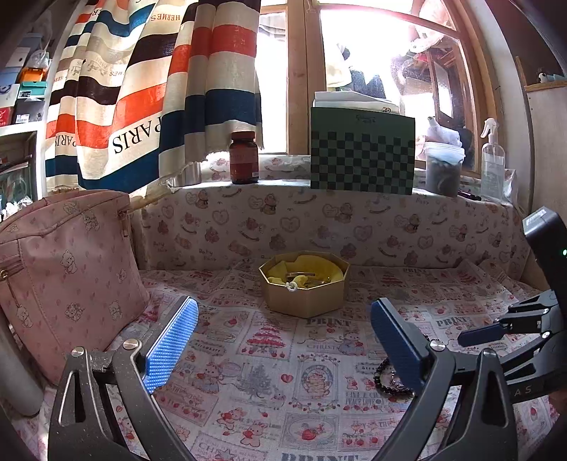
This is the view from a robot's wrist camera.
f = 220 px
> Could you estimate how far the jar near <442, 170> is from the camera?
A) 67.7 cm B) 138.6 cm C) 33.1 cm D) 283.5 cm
C
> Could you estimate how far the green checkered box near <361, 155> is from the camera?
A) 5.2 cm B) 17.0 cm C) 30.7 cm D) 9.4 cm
C
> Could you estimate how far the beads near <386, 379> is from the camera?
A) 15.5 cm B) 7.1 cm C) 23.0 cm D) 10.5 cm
A
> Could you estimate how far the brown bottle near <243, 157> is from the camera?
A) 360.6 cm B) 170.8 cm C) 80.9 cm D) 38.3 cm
D
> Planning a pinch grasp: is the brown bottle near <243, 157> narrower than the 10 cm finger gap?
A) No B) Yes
B
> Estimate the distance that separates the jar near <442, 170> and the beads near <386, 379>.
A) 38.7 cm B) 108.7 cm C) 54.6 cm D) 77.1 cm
A
